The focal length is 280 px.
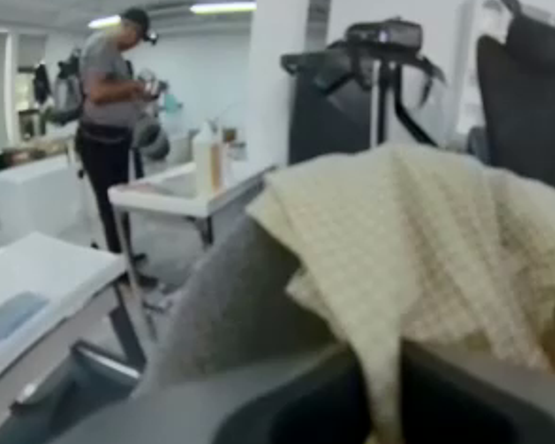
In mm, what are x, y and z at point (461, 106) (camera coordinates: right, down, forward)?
(1309, -869, 1678)

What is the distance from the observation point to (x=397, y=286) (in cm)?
10.9

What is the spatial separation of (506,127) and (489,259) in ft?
1.803

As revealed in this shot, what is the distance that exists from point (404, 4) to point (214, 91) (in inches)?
147.60

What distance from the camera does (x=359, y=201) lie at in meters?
0.123

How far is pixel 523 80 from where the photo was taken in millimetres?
453

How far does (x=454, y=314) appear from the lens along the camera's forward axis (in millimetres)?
108

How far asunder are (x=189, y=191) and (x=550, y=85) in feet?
4.099

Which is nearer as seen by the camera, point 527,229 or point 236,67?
point 527,229

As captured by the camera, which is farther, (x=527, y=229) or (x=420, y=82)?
(x=420, y=82)

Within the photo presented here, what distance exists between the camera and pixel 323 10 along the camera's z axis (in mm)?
3733

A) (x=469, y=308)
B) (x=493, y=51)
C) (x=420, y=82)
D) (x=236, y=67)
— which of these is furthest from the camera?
(x=236, y=67)

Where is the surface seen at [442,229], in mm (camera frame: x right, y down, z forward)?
(76, 5, 116)

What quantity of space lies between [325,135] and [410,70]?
1.324 ft

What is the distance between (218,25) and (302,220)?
535.6cm

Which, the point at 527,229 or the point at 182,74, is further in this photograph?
the point at 182,74

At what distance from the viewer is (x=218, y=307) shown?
0.141 meters

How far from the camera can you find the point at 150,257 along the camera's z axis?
6.847 feet

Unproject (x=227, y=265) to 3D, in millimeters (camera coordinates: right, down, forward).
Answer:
(-24, 20, 139)

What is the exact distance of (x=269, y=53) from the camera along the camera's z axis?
4.474 ft

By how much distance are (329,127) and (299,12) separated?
83.8 cm

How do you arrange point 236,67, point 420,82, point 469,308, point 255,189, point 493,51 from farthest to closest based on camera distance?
point 236,67 → point 255,189 → point 420,82 → point 493,51 → point 469,308

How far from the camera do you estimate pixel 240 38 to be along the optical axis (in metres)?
4.389
